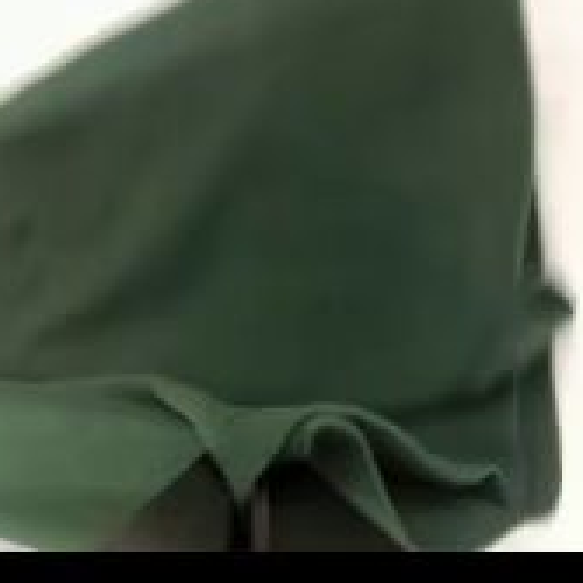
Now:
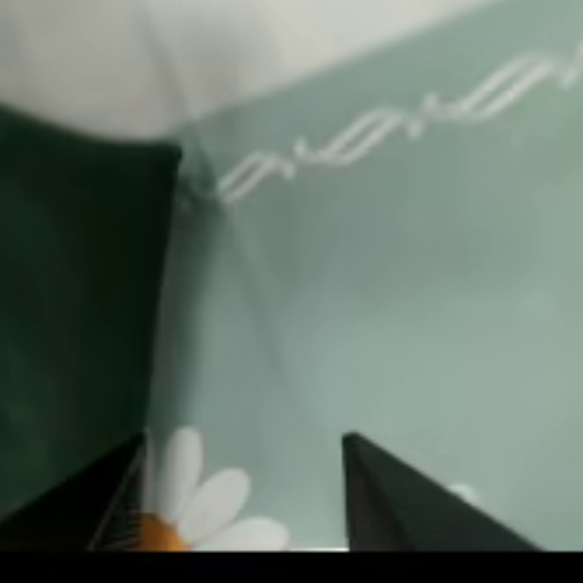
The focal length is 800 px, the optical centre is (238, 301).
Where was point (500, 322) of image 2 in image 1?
out of view
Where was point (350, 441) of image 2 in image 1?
on the gripper
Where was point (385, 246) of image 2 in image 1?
out of view
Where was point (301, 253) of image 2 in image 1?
out of view
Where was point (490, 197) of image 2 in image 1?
out of view
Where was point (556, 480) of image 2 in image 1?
out of view
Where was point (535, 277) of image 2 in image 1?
out of view
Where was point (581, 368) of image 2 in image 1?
out of view
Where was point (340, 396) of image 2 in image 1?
out of view
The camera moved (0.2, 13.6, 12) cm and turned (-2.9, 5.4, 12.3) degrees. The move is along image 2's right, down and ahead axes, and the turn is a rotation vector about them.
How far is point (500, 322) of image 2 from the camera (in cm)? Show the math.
In image 1: out of view, so can't triangulate
Depth ≈ 18.9 cm
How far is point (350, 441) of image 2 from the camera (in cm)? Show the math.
In image 1: it moves with the camera, so can't triangulate
Depth ≈ 19.0 cm
